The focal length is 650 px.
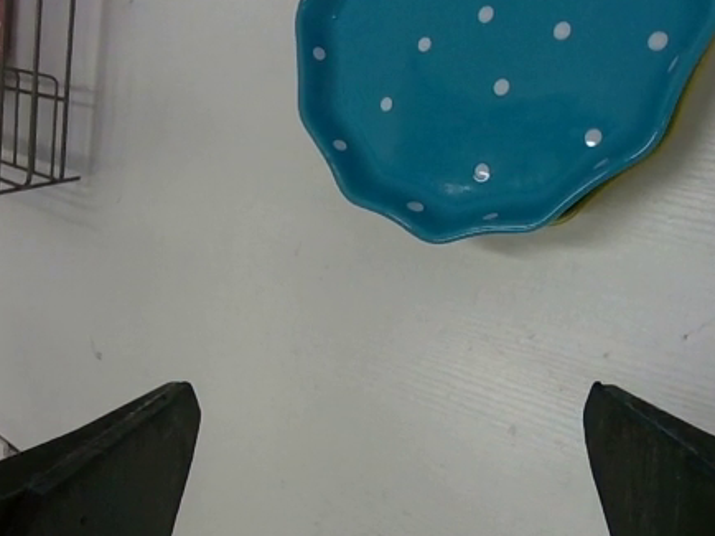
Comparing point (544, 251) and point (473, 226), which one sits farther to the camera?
point (544, 251)

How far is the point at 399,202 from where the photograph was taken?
30.7cm

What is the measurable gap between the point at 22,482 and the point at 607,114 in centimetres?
24.3

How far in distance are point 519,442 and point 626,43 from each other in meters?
0.19

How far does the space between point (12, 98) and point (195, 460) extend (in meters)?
0.36

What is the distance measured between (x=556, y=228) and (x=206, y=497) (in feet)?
1.05

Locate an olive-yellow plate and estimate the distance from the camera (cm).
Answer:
(574, 213), 27.0 cm

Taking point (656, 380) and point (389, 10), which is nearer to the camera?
point (656, 380)

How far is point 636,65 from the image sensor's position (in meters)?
0.25

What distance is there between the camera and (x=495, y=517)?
0.33 metres

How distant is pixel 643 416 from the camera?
0.11 m

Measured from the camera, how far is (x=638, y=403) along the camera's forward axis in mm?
119

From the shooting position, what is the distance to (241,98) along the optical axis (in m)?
0.42

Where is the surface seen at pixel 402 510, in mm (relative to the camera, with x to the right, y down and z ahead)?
(26, 139, 364)

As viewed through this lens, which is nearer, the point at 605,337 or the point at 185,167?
the point at 605,337

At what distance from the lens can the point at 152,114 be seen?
47.8 centimetres

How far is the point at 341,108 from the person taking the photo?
33.5cm

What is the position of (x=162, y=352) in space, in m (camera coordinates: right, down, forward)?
(-0.145, 0.063, 0.487)
